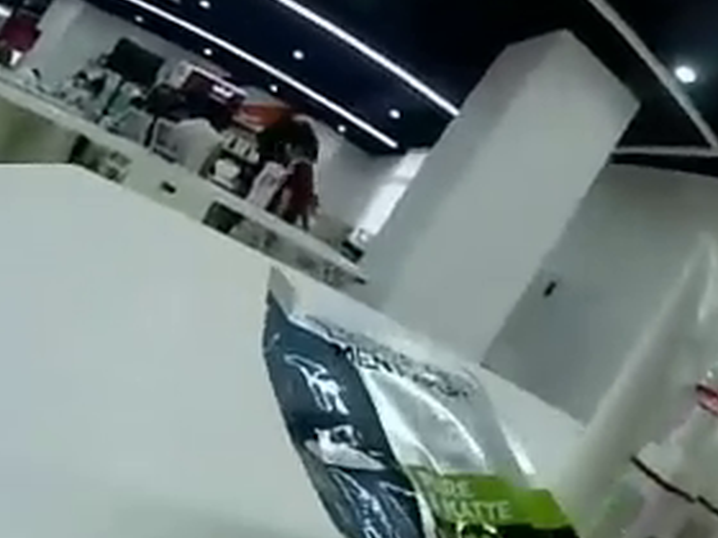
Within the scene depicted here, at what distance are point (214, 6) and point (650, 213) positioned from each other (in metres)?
4.611

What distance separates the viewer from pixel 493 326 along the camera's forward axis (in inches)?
112.23

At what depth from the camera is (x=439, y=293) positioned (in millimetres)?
2783

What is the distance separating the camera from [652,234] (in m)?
3.148

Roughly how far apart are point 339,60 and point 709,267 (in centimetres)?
543.9

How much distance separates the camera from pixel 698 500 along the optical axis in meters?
0.180

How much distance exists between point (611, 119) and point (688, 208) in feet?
2.626

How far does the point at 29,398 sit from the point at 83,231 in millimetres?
307

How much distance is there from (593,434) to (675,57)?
311.4cm

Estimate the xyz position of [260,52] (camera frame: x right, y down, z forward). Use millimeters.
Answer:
(-1106, -2325, 5398)

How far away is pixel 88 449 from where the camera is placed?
161 mm

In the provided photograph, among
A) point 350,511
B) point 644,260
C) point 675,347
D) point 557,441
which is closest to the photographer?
point 350,511

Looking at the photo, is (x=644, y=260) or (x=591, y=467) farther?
(x=644, y=260)

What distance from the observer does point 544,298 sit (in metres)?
3.659

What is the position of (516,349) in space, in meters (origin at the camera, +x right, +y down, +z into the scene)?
(1.088, 0.547, 3.613)

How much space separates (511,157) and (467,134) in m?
0.335

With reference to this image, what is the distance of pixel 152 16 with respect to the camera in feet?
17.187

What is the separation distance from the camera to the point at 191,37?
537.7 centimetres

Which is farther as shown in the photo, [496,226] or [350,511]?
[496,226]

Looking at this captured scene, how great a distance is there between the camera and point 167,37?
5.363 m

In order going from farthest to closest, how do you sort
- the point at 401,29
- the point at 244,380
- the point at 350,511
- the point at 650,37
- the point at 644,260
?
the point at 401,29, the point at 644,260, the point at 650,37, the point at 244,380, the point at 350,511

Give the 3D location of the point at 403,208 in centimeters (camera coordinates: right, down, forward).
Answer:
(25.0, -35.1, 314.3)

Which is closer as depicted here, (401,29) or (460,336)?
(460,336)
